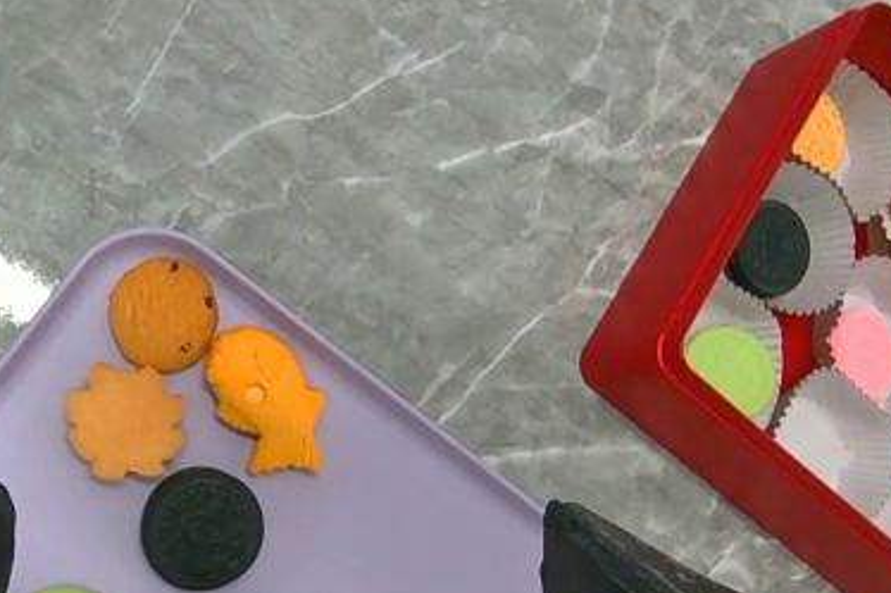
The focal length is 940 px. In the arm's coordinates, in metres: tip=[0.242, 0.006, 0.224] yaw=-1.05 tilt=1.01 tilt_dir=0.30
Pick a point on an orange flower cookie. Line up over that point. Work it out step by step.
Orange flower cookie: pixel (127, 417)
Spot straight below the gripper: (115, 502)
Gap right in the image ≈ 0.001 m
Gap up in the image ≈ 0.030 m
Image right, in the arm's axes = (cos(yaw), sin(yaw)) = (cos(-1.05), sin(-1.05)) = (0.498, -0.867)
Image up, in the arm's axes = (-sin(yaw), cos(yaw)) = (0.867, 0.498)
Move = gap right × image right + gap up × image up = 0.001 × (0.498, -0.867) + 0.030 × (0.867, 0.498) = (0.027, 0.014) m
New position = tip + move = (0.242, 0.006) + (0.027, 0.014) = (0.269, 0.020) m
Distance to move = √(0.027² + 0.014²) = 0.030 m
Lined up before the move (within 0.02 m)? 0.030 ≥ 0.02, so no
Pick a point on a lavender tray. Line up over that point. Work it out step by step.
Lavender tray: pixel (406, 537)
Spot straight below the gripper: (115, 502)
Gap right in the image ≈ 0.117 m
Gap up in the image ≈ -0.013 m
Image right, in the arm's axes = (cos(yaw), sin(yaw)) = (cos(-1.05), sin(-1.05)) = (0.498, -0.867)
Image up, in the arm's axes = (-sin(yaw), cos(yaw)) = (0.867, 0.498)
Move = gap right × image right + gap up × image up = 0.117 × (0.498, -0.867) + (-0.013) × (0.867, 0.498) = (0.047, -0.108) m
New position = tip + move = (0.242, 0.006) + (0.047, -0.108) = (0.289, -0.102) m
Distance to move = √(0.047² + (-0.108)²) = 0.118 m
Lined up before the move (within 0.02 m)? 0.118 ≥ 0.02, so no
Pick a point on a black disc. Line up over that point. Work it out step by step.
Black disc: pixel (201, 525)
Spot straight below the gripper: (115, 502)
Gap right in the image ≈ 0.030 m
Gap up in the image ≈ -0.008 m
Image right, in the arm's axes = (cos(yaw), sin(yaw)) = (cos(-1.05), sin(-1.05)) = (0.498, -0.867)
Image up, in the arm's axes = (-sin(yaw), cos(yaw)) = (0.867, 0.498)
Move = gap right × image right + gap up × image up = 0.030 × (0.498, -0.867) + (-0.008) × (0.867, 0.498) = (0.008, -0.030) m
New position = tip + move = (0.242, 0.006) + (0.008, -0.030) = (0.250, -0.024) m
Distance to move = √(0.008² + (-0.030)²) = 0.031 m
Lined up before the move (within 0.02 m)? 0.031 ≥ 0.02, so no
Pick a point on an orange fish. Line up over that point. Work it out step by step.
Orange fish: pixel (258, 386)
Spot straight below the gripper: (115, 502)
Gap right in the image ≈ 0.050 m
Gap up in the image ≈ 0.044 m
Image right, in the arm's axes = (cos(yaw), sin(yaw)) = (cos(-1.05), sin(-1.05)) = (0.498, -0.867)
Image up, in the arm's axes = (-sin(yaw), cos(yaw)) = (0.867, 0.498)
Move = gap right × image right + gap up × image up = 0.050 × (0.498, -0.867) + 0.044 × (0.867, 0.498) = (0.063, -0.021) m
New position = tip + move = (0.242, 0.006) + (0.063, -0.021) = (0.305, -0.015) m
Distance to move = √(0.063² + (-0.021)²) = 0.066 m
Lined up before the move (within 0.02 m)? 0.066 ≥ 0.02, so no
